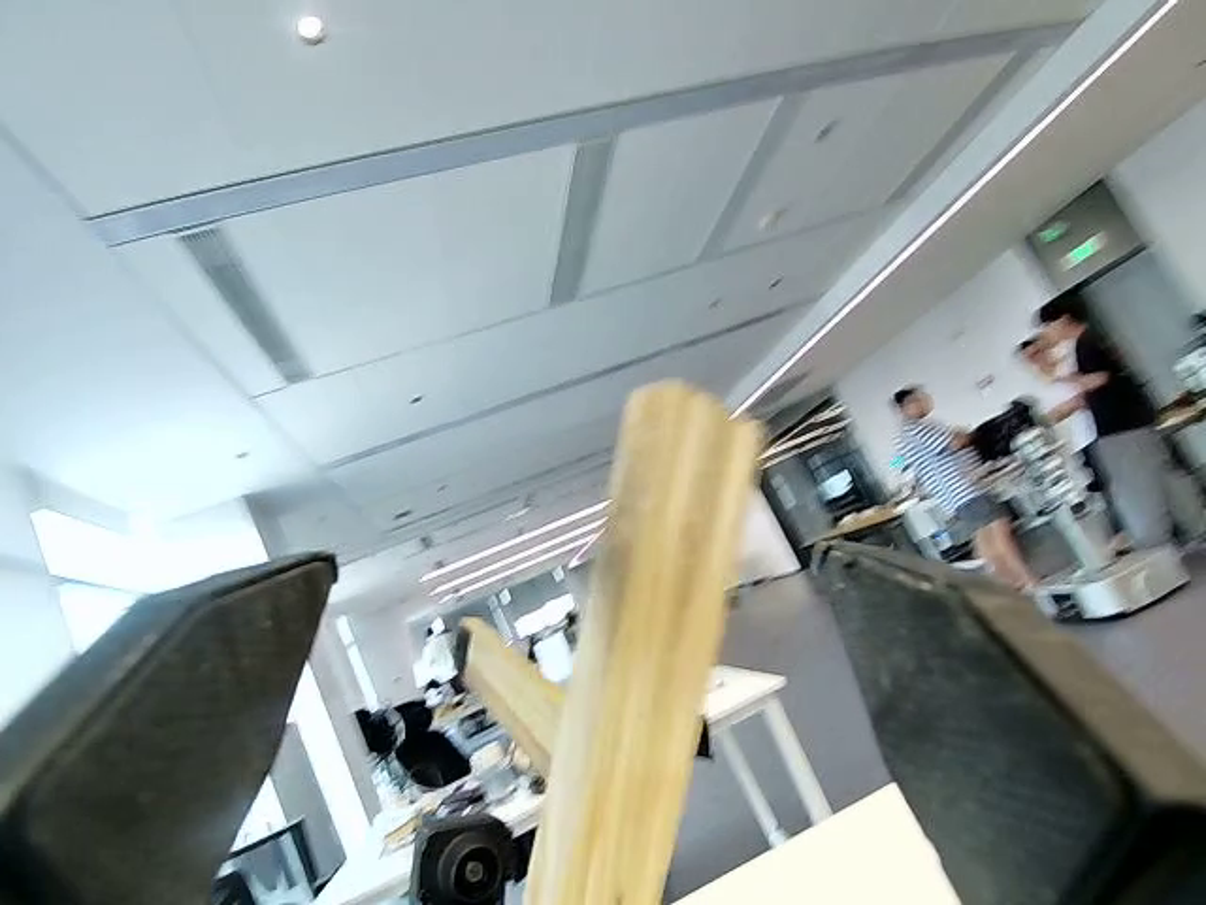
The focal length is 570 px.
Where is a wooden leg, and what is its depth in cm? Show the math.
Pixel: (641, 641)
Endpoints: (581, 637), (714, 665)
Size in pixels = sqrt((714 - 581)^2 + (665 - 637)^2) = 136 px
Real size ≈ 2.1 cm
Depth = focal length * real size / size in pixels = 570 * 2.1 / 136 = 8.8 cm
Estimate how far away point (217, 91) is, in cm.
130.0
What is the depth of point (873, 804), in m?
0.70
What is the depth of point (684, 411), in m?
0.09
